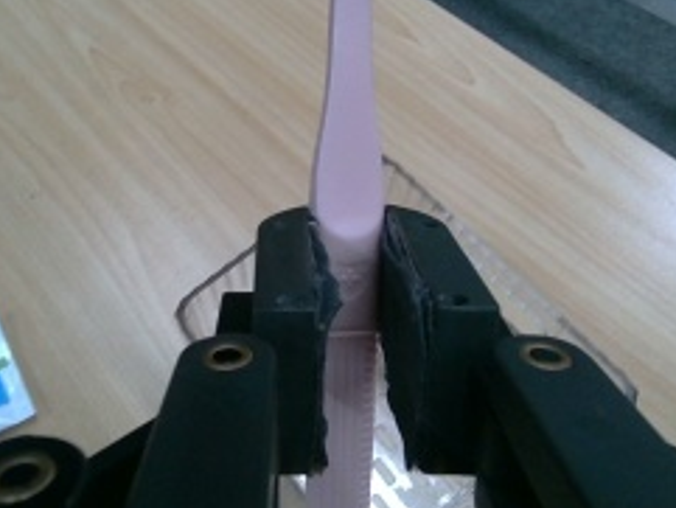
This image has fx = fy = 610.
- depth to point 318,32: 40.5 centimeters.
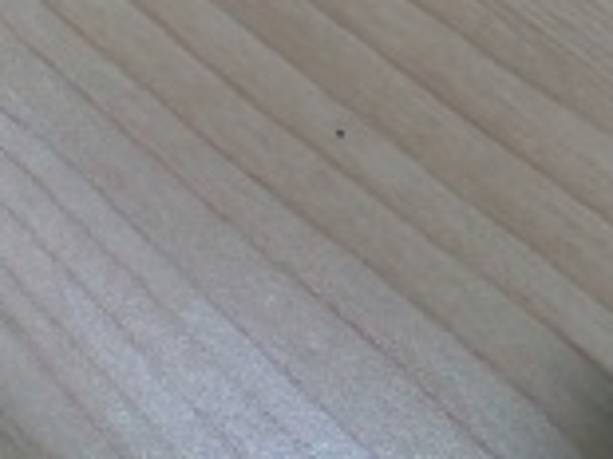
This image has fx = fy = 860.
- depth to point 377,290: 11.1 centimeters.
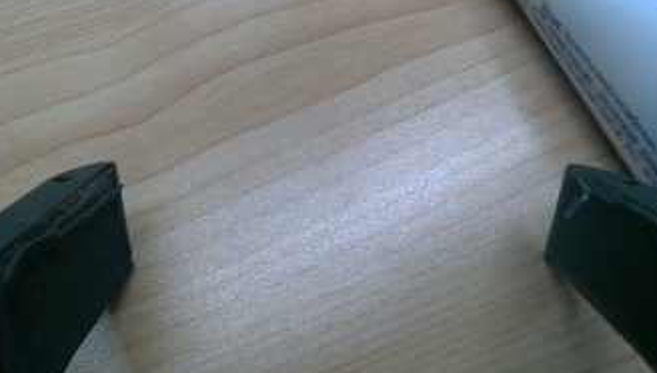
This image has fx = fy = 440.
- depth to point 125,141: 10.7 centimeters.
